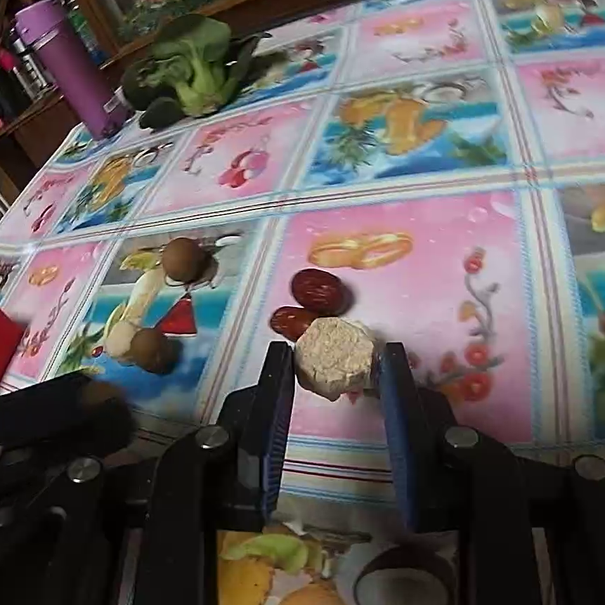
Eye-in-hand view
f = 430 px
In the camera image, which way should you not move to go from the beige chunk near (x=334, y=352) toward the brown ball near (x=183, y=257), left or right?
Right
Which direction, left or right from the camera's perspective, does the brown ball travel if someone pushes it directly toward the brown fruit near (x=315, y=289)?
Right
